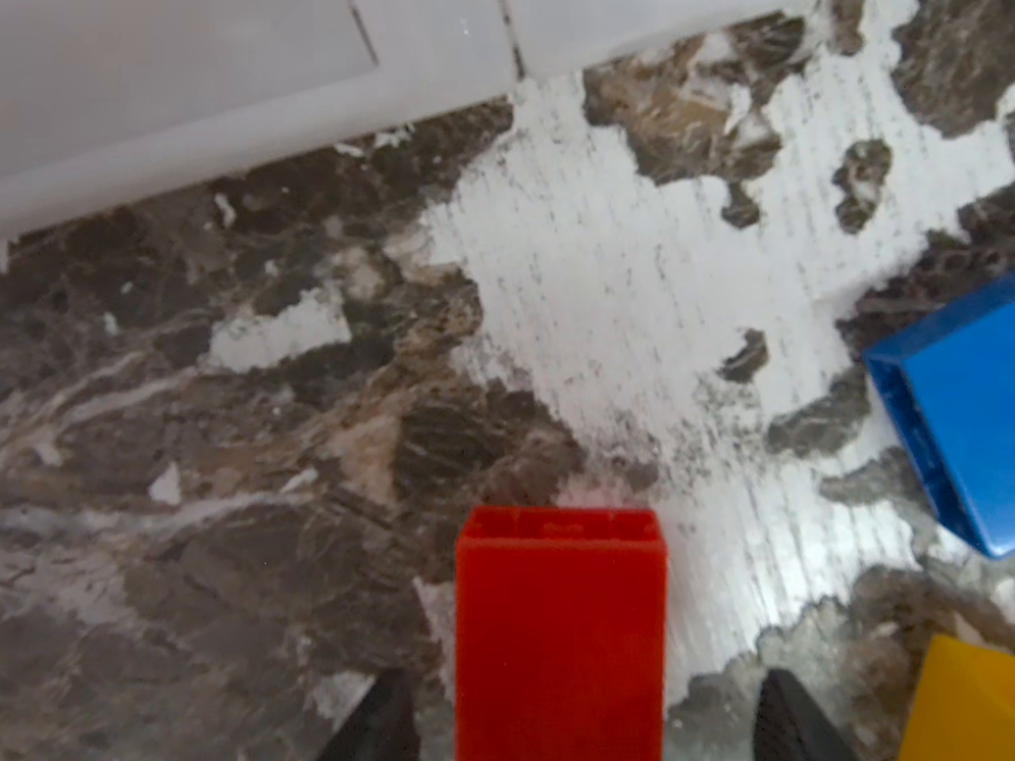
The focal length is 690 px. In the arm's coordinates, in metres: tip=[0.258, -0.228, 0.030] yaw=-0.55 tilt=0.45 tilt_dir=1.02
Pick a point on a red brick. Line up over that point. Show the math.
Red brick: pixel (559, 661)
Where the gripper would land: (576, 678)
Offset right in the image ≈ -0.002 m
Offset up in the image ≈ 0.002 m
Image right, in the arm's axes = (cos(yaw), sin(yaw)) = (cos(-0.55), sin(-0.55)) = (0.853, -0.523)
Image up, in the arm's axes = (-sin(yaw), cos(yaw)) = (0.523, 0.853)
Move = offset right * image right + offset up * image up = -0.002 * (0.853, -0.523) + 0.002 * (0.523, 0.853) = (-0.001, 0.003) m
Target = tip + move = (0.258, -0.228) + (-0.001, 0.003) = (0.257, -0.225) m
Length of the move = sqrt((-0.001)^2 + 0.003^2) = 0.003 m
Lined up before the move (within 0.02 m)? 0.003 < 0.02, so yes
